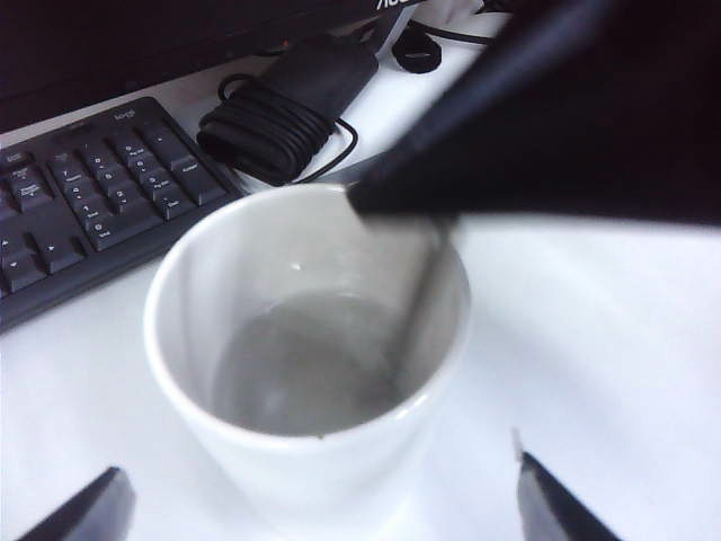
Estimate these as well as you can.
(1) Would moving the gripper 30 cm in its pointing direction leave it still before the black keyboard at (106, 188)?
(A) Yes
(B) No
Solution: (B)
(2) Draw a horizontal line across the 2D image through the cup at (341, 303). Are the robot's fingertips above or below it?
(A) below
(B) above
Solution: (A)
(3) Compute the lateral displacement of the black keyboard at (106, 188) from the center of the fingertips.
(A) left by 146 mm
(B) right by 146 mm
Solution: (A)
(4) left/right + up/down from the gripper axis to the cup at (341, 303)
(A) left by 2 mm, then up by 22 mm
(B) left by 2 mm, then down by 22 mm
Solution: (B)
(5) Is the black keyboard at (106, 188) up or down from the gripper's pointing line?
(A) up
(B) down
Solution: (B)
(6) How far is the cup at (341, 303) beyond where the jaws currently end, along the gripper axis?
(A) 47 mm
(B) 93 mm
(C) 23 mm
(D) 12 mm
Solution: (B)
